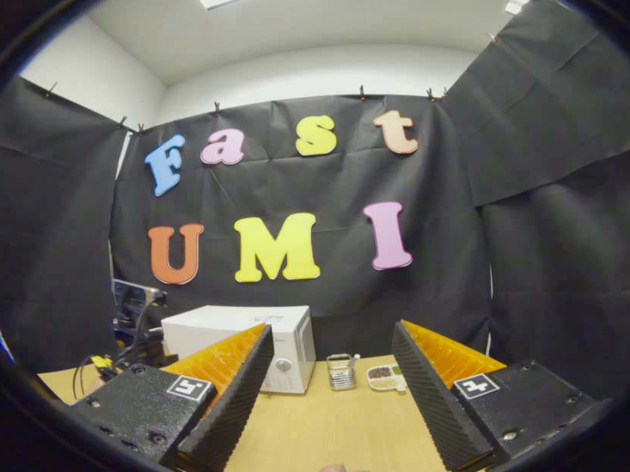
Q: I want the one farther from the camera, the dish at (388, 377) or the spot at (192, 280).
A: spot at (192, 280)
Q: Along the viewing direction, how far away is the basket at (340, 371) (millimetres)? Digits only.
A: 616
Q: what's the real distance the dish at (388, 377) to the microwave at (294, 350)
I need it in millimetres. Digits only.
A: 308
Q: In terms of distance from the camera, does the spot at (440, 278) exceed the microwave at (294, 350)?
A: Yes
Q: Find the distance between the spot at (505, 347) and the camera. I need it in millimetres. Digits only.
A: 656
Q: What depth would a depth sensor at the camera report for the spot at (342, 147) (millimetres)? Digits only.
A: 1029
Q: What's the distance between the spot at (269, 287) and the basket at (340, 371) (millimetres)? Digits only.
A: 471
